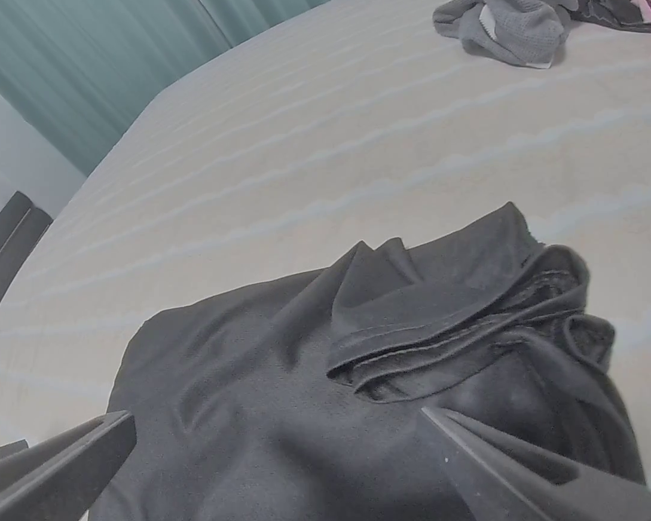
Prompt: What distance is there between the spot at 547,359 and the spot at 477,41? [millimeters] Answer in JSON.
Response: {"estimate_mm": 340}

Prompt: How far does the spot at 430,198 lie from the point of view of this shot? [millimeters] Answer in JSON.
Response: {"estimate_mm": 219}

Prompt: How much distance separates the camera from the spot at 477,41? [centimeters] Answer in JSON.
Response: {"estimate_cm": 29.0}

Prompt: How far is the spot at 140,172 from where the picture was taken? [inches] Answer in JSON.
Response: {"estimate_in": 20.5}

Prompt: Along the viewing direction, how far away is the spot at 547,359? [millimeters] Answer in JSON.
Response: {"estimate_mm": 113}

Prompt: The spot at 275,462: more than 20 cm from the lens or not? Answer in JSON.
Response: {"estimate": false}

